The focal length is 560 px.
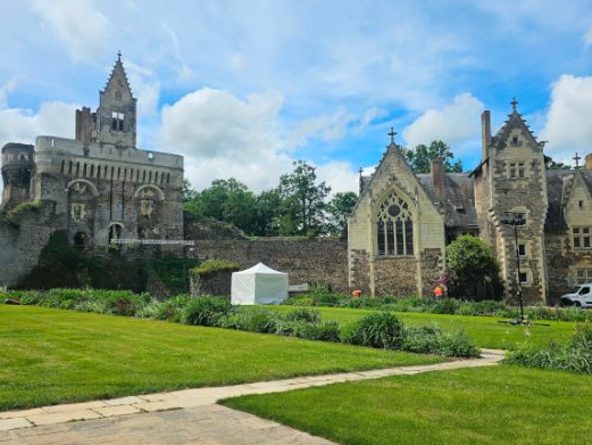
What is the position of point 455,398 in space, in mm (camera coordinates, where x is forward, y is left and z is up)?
(6644, -1890, -2094)

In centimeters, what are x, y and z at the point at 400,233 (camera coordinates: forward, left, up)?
(3562, -665, -73)

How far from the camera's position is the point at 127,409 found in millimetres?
6124

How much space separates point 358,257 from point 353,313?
1449 cm

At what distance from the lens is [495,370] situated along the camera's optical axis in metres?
9.02

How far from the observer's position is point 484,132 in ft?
114

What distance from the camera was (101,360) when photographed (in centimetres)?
910

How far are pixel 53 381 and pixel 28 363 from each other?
1.62 meters

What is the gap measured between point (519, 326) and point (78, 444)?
14.9 m

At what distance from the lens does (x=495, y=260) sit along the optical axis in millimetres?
32045

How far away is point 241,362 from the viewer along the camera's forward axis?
30.0 feet

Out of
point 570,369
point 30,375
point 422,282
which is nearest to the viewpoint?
point 30,375

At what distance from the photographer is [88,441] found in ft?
16.1

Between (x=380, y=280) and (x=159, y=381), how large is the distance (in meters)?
28.7

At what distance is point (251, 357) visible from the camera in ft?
31.6

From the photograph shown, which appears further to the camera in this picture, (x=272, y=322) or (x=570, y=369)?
(x=272, y=322)

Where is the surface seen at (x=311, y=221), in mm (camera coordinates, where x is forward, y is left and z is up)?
(57655, -1637, 112)

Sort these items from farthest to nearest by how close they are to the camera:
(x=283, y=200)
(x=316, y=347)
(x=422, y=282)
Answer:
1. (x=283, y=200)
2. (x=422, y=282)
3. (x=316, y=347)

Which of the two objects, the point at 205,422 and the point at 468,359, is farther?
the point at 468,359

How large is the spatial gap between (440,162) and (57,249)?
2678 cm

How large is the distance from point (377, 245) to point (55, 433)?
103 ft

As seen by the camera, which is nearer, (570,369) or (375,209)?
(570,369)

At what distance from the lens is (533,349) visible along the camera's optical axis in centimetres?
1006
